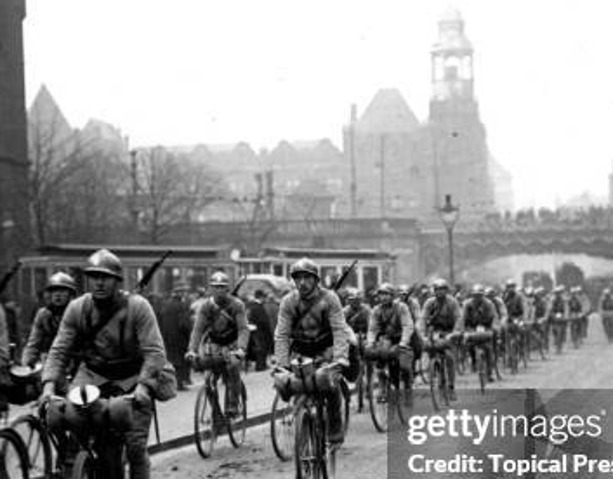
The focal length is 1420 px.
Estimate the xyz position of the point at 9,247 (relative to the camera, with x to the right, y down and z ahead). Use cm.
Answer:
(-1282, 34, 6107)

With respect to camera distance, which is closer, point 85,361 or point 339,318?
point 85,361

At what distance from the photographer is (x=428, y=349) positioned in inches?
709

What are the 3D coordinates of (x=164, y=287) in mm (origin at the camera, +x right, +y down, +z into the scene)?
(-4185, 1404, 41562)

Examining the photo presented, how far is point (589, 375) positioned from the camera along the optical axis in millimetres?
27125

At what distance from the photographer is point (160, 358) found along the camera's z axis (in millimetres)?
8009

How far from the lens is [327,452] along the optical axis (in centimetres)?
1101

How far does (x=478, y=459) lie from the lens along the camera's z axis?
12.8 m

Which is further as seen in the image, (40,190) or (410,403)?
(40,190)

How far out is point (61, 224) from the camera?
61.1m

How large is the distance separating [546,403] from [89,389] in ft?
32.5

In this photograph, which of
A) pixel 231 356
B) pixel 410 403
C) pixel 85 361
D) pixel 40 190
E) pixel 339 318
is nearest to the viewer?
pixel 85 361

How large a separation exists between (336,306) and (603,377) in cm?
1649

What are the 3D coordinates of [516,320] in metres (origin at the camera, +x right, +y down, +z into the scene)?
(4.31, 1.66, 29.08)

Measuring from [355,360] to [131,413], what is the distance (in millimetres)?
5955

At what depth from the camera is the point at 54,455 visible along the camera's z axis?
1145 centimetres

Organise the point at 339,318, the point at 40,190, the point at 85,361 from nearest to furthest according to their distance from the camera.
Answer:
the point at 85,361 < the point at 339,318 < the point at 40,190

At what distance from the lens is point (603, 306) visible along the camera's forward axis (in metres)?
49.0

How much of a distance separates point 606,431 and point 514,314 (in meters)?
14.3

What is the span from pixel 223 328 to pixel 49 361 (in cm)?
613

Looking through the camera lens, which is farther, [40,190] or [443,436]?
[40,190]

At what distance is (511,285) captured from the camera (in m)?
29.9

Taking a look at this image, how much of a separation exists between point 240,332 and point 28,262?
2779 cm
